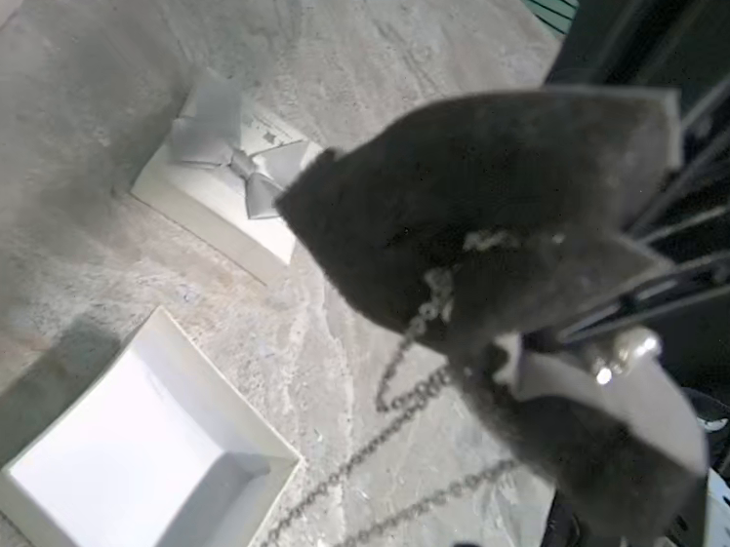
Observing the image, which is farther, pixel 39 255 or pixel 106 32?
pixel 106 32

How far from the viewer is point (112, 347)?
0.782 ft

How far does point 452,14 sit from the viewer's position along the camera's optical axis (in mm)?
508

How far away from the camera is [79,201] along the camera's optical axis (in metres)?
0.253

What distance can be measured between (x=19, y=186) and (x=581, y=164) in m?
0.227

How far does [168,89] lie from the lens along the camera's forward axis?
0.304 metres

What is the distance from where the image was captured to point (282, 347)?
287 mm

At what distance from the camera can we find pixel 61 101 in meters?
0.264

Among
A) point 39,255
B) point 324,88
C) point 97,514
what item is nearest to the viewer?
point 97,514

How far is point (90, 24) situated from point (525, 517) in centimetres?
29.8

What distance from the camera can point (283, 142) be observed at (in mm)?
306

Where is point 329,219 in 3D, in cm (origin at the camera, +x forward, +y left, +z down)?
(9.9, 0.6, -0.8)

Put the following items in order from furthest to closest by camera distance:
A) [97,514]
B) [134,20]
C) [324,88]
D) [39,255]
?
[324,88]
[134,20]
[39,255]
[97,514]

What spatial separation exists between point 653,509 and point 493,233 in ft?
0.124

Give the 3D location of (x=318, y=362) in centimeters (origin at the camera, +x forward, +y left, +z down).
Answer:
(29.5, 2.3, 3.6)

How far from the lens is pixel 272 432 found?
247 mm

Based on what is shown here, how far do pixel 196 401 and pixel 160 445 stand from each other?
19 millimetres

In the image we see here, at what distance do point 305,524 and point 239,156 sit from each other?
14.1 centimetres

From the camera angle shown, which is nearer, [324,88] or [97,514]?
[97,514]

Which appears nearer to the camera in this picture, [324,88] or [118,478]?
[118,478]

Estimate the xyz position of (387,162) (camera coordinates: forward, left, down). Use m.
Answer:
(0.091, -0.002, -0.014)

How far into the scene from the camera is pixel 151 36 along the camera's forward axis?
31.1cm

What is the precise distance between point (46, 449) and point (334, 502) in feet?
0.376
